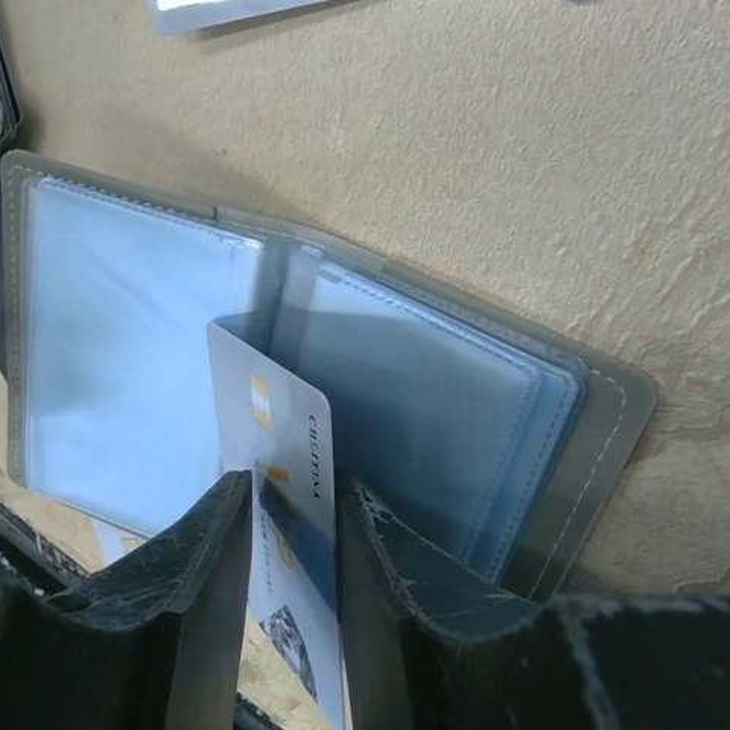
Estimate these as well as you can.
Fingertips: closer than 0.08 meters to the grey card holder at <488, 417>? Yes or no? Yes
